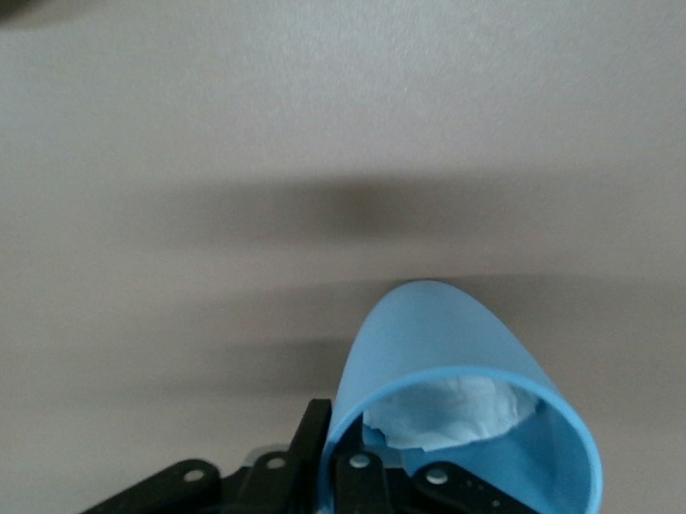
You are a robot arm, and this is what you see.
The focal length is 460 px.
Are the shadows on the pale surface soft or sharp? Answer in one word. Soft
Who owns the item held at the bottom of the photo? Can't tell from the photo.
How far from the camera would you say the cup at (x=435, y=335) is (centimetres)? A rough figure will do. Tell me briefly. Looks like 15 centimeters.
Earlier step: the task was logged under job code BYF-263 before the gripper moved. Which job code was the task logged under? The task was logged under job code BYF-263.
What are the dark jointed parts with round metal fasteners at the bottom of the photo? They are the black fingers of a gripper.
